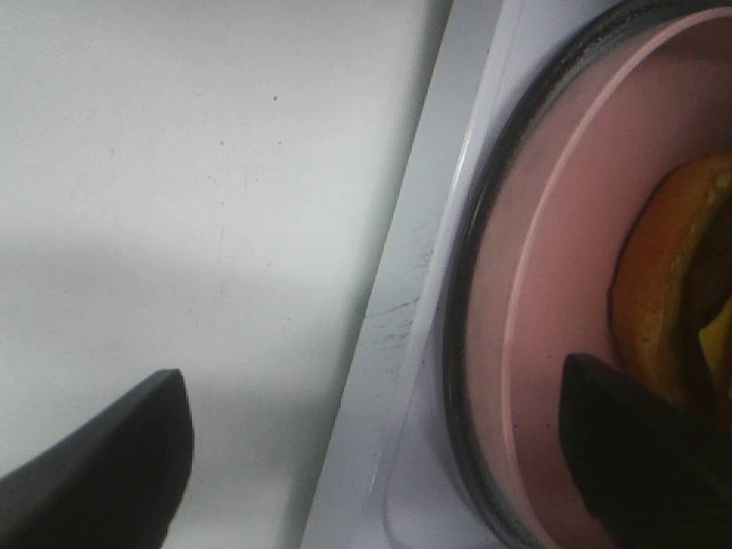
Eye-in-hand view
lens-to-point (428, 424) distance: 19.5 centimetres.
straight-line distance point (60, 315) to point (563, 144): 15.0 centimetres.
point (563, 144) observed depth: 15.5 centimetres.
